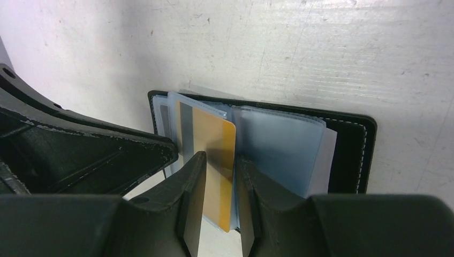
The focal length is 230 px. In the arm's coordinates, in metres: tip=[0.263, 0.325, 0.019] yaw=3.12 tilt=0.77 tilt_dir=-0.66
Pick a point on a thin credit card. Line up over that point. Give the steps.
Thin credit card: at (205, 132)
Going straight down, the gripper lands at: (220, 156)
Offset right in the picture ≈ -0.011 m
Offset up in the picture ≈ 0.014 m
Picture right, in the arm's axes = (cos(yaw), sin(yaw)) = (cos(3.12), sin(3.12)) = (-1.000, 0.022)
Picture up, in the arm's axes = (-sin(yaw), cos(yaw)) = (-0.022, -1.000)
Move = offset right × picture right + offset up × picture up = -0.011 × (-1.000, 0.022) + 0.014 × (-0.022, -1.000) = (0.011, -0.014) m
New position = tip + move = (0.263, 0.325) + (0.011, -0.014) = (0.274, 0.311) m
Distance to move = √(0.011² + (-0.014)²) = 0.018 m
Lined up already (within 0.02 m)? 0.018 < 0.02, so yes
